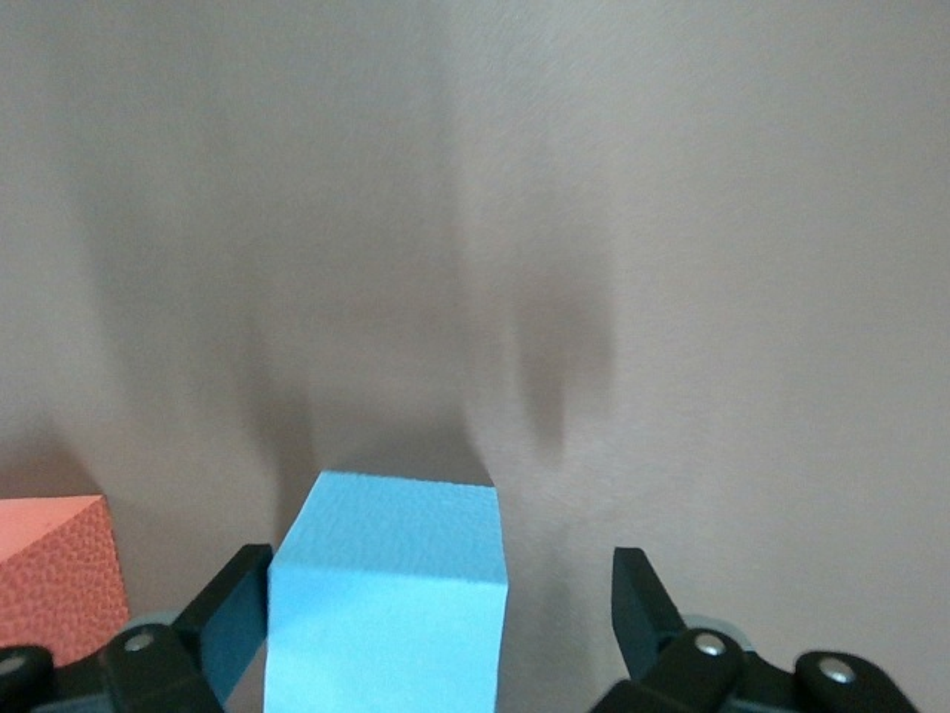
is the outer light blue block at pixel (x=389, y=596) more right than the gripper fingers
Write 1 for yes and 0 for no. 0
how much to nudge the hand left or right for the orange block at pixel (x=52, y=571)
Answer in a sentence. The left/right gap between the gripper fingers and the orange block at pixel (x=52, y=571) measures 12 centimetres to the left.
